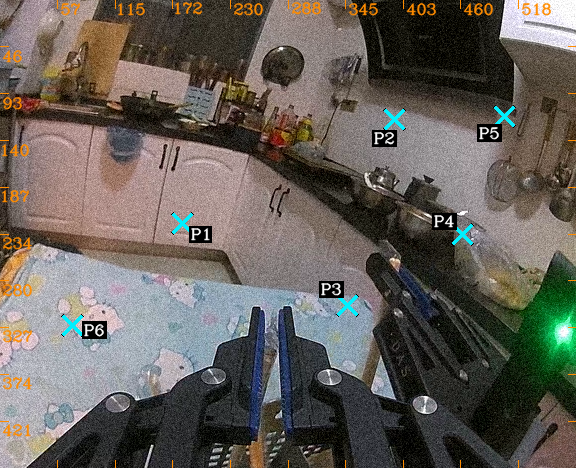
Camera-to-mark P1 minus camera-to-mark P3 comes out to 88cm.
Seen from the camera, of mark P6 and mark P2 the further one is mark P2.
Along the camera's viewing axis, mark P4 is 59cm out.
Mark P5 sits 93cm from the camera.
